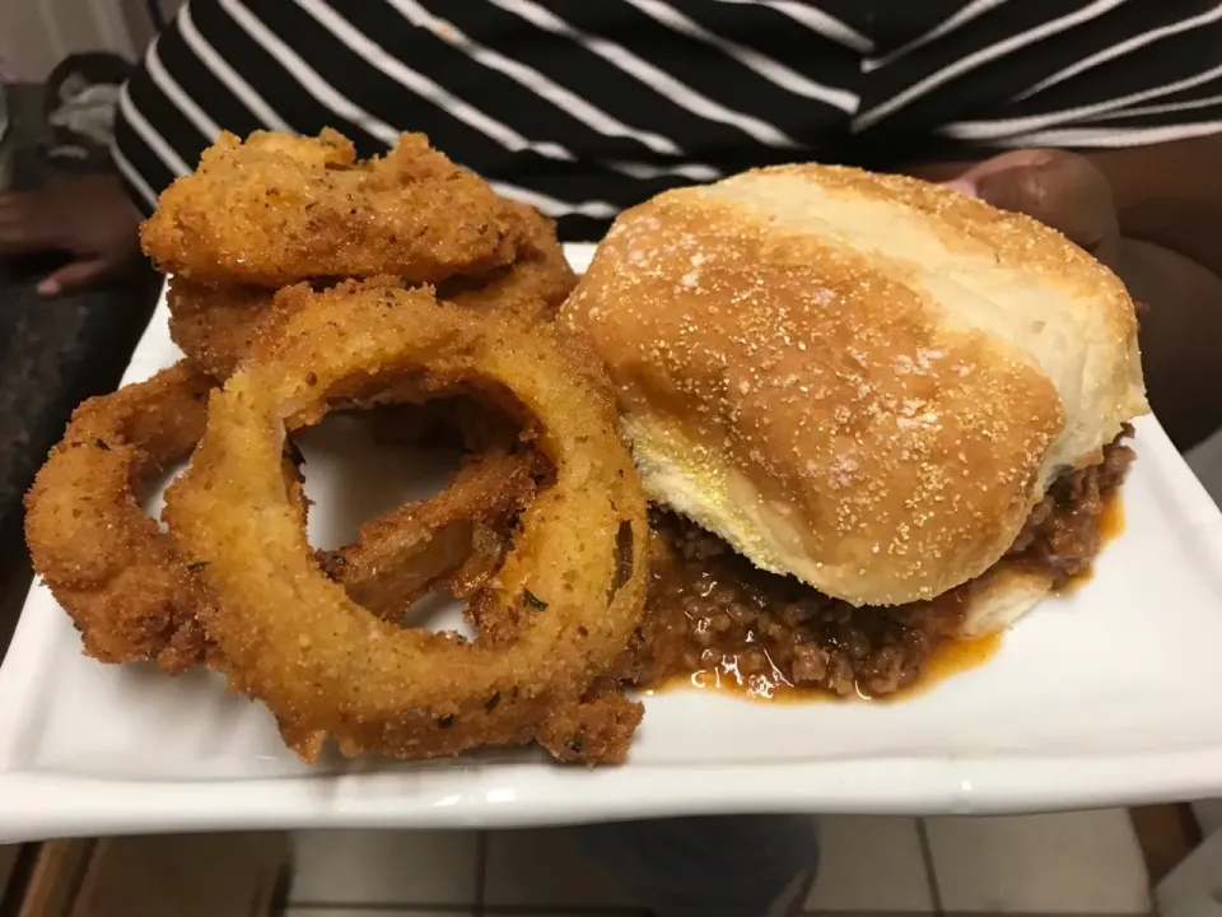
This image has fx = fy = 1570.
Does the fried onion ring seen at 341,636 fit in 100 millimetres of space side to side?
yes

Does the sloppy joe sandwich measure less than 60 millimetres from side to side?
no

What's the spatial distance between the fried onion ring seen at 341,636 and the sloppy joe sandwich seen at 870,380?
Best guess: 105 millimetres.

